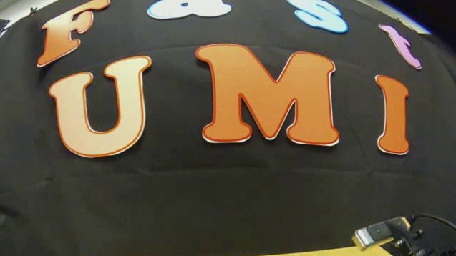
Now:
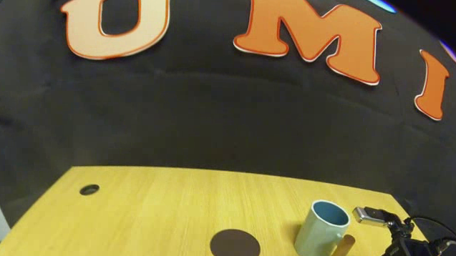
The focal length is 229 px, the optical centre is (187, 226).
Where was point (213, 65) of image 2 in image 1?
[188, 162]
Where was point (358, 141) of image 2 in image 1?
[330, 205]
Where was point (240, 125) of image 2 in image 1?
[220, 214]
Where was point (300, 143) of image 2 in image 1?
[276, 221]
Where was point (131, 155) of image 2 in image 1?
[128, 248]
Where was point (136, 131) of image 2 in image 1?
[130, 228]
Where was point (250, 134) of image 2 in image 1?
[229, 221]
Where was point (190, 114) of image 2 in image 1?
[174, 209]
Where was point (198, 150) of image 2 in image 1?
[186, 241]
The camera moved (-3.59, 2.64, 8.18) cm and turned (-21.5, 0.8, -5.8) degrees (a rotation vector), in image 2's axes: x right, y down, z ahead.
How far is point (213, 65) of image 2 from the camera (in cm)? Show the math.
Match in image 1: (188, 162)
Lens distortion: too large to triangulate
Estimated depth ~ 41.7 cm
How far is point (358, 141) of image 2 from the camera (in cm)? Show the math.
Match in image 1: (330, 205)
Lens distortion: too large to triangulate
Estimated depth ~ 49.1 cm
